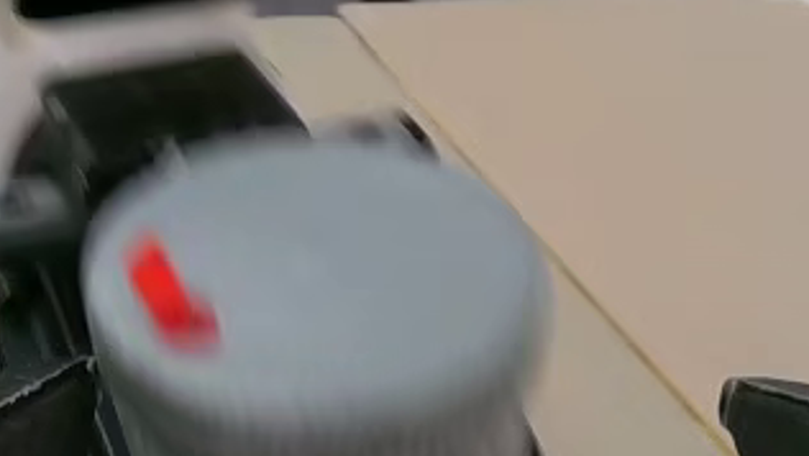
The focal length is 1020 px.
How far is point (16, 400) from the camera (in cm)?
8.3
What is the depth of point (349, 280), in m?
0.104
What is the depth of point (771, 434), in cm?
9.5
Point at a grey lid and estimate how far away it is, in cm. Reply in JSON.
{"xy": [372, 283], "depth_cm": 10.4}
